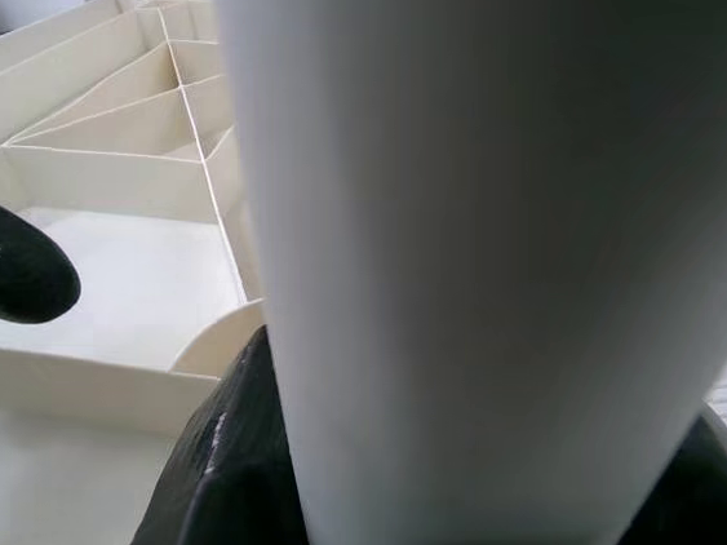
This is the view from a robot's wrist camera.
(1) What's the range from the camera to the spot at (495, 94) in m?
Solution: 0.041
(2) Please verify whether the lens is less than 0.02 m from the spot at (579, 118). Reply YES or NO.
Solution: NO.
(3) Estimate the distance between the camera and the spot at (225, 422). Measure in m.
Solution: 0.062
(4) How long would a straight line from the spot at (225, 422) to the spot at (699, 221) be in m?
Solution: 0.054
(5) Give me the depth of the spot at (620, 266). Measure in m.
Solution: 0.047
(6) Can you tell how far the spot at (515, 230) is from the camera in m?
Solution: 0.046
